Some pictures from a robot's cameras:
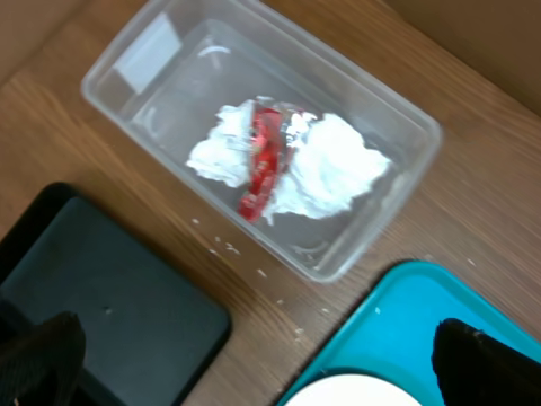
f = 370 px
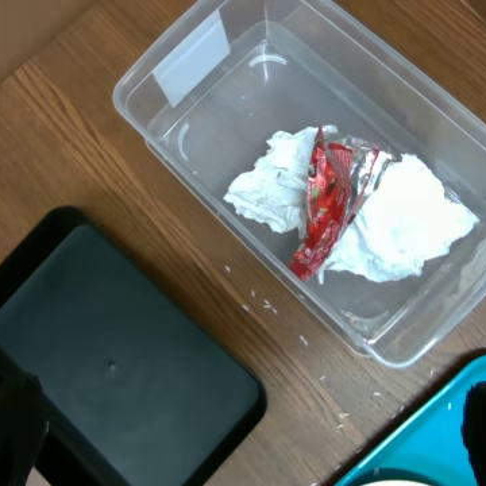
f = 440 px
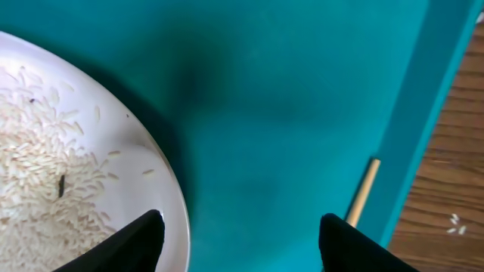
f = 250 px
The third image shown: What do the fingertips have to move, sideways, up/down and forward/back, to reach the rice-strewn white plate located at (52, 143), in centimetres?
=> The move is 8.9 cm left, 1.9 cm up and 3.1 cm forward.
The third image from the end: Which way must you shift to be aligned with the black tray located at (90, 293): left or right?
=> Left, as far as I can tell.
